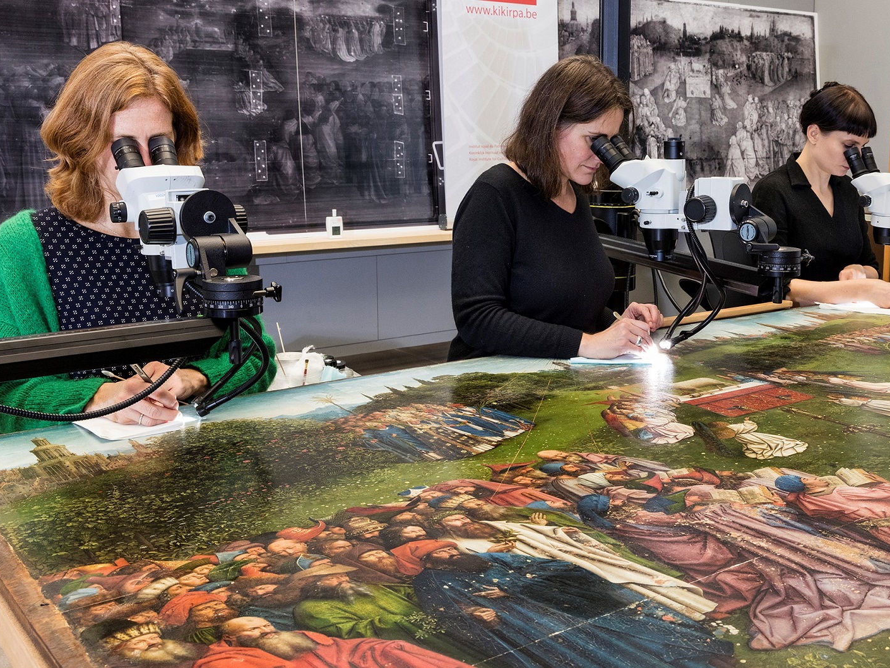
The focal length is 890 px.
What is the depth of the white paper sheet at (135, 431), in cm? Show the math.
Opposite edges: (76, 425), (199, 417)
Real span ≈ 20.9 cm
Span in pixels = √((199 − 76)² + (425 − 417)²) = 123 px
Depth = focal length × real span / span in pixels = 890 × 20.9 / 123 = 151.2 cm
